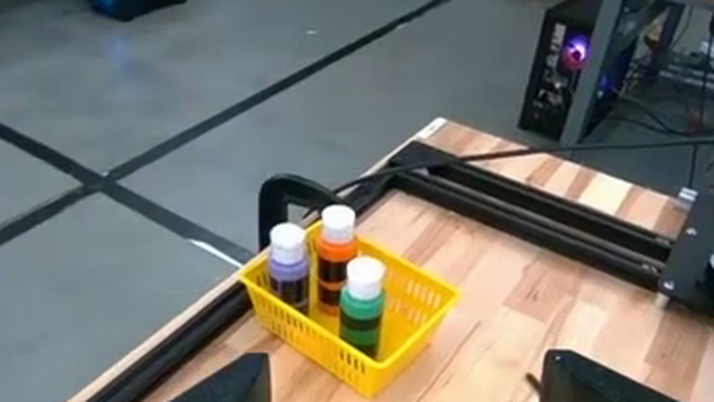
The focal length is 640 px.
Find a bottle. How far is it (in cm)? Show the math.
Location: (365, 268)
Endpoints: (359, 349), (364, 256)
Apparent size = √((364 - 359)² + (349 - 256)²) = 93 px
Real size ≈ 7.5 cm
Distance from the camera = focal length × real size / apparent size = 640 × 7.5 / 93 = 51.6 cm
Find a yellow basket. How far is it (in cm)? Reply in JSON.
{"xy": [423, 296], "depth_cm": 55.0}
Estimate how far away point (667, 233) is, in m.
0.698
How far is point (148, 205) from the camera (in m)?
2.138
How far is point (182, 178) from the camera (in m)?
2.274
